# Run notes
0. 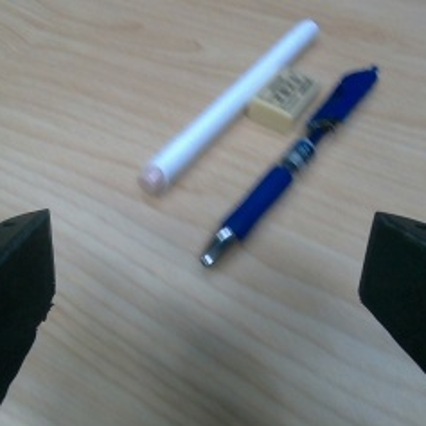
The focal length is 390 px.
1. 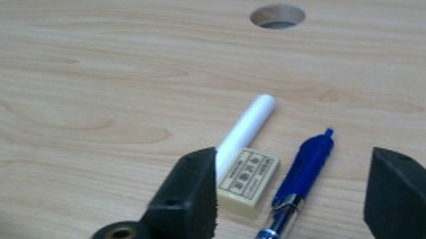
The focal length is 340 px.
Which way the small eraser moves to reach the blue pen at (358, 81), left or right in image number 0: right.
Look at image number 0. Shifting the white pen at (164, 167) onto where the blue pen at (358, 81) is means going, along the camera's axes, 97 mm right, 47 mm up and 30 mm forward.
